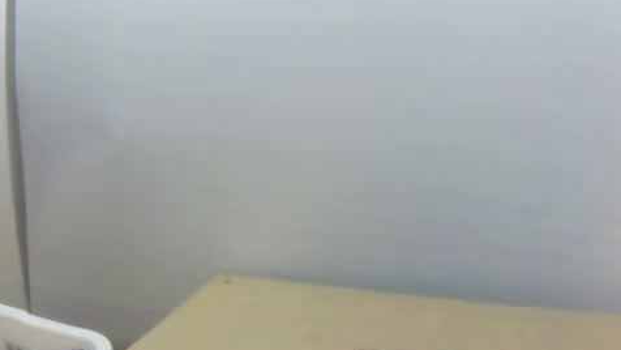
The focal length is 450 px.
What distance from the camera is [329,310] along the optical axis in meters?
0.410

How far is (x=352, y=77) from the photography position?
566 millimetres

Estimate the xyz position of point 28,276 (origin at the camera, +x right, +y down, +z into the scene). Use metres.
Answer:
(-0.485, 0.165, 0.652)

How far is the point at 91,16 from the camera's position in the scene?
0.570m

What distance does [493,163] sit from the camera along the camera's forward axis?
1.836 ft

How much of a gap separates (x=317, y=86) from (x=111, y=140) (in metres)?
0.300

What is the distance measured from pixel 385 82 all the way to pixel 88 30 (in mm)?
419

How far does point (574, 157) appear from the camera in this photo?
54.4 cm

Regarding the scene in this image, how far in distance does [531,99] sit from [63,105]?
2.166 ft

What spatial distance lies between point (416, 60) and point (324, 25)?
12.4 centimetres

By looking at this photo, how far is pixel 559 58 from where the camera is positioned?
1.737 ft

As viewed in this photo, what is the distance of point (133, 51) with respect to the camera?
57.5 centimetres

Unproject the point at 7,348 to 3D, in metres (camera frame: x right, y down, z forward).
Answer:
(-0.346, 0.193, 0.404)

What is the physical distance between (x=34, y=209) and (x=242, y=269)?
364 mm

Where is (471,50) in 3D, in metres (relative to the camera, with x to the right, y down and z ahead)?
(0.212, -0.164, 0.544)

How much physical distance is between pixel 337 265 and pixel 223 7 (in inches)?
14.69

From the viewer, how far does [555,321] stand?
404mm

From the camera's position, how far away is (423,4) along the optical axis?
0.543 m
